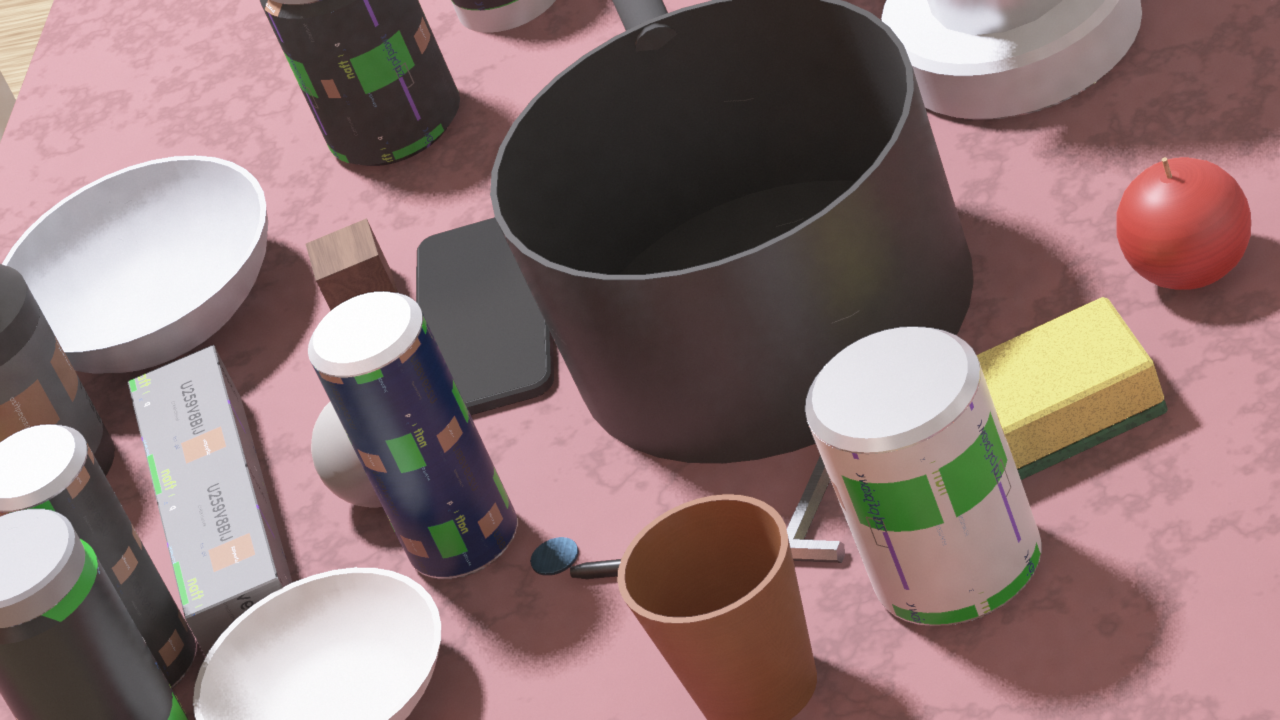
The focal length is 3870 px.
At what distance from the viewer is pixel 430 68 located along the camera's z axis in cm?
198.8

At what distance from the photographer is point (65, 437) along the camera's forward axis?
1689 mm

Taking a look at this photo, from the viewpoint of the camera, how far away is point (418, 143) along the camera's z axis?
199.7cm

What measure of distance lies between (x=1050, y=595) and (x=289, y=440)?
422 millimetres

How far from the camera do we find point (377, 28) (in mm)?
1954

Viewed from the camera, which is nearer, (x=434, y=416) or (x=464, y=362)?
(x=434, y=416)

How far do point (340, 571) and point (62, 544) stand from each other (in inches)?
6.05

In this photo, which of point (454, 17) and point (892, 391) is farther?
point (454, 17)

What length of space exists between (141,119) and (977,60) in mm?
507

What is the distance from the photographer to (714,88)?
184.6 centimetres

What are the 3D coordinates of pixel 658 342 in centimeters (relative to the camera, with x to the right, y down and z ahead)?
(0.8, -0.8, 170.1)

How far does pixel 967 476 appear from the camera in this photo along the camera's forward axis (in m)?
1.574

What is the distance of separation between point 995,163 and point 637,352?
0.776ft

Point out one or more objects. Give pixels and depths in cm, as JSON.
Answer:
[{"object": "cup", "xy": [711, 575], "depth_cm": 162.7}, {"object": "bowl", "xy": [145, 260], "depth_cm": 200.0}]

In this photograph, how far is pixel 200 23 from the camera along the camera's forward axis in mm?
2171

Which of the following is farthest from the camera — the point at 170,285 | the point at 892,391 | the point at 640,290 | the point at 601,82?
the point at 170,285

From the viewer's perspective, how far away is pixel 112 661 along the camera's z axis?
1639 mm

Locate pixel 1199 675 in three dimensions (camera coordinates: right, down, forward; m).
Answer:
(0.225, 0.127, 1.557)
